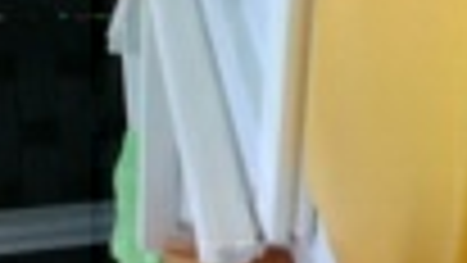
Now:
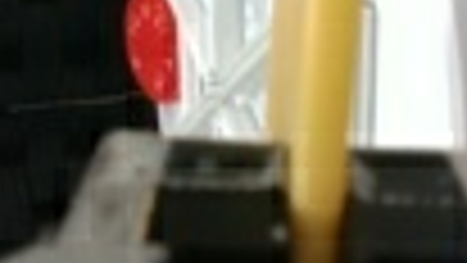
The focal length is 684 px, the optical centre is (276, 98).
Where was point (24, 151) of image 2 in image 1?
[16, 65]
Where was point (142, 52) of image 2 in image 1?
out of view
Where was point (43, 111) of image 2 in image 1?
[37, 22]
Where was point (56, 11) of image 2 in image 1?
out of view
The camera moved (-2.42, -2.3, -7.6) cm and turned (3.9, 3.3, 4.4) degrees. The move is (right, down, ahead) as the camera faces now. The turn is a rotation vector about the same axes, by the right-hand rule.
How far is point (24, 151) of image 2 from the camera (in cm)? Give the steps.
In image 1: (16, 65)
Lens distortion: small
With the camera's turn undone = (16, 65) rotated by (-3.9, -3.3, -4.4) degrees = (-30, 133)
Disparity in x = -30 - 24 = -54 px
Pixels from centre = -30 - 276 = -306 px
Depth = (focal length · move right - pixels from centre · move ahead) / disparity = (684 · (-2.42) - (-306) · (-7.6)) / (-54) = (-1655.28 - 2325.6) / (-54) = -3980.88 / (-54) = 73.7 cm
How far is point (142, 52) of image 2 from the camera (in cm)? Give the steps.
In image 1: out of view, so can't triangulate
Depth ≈ 36.8 cm
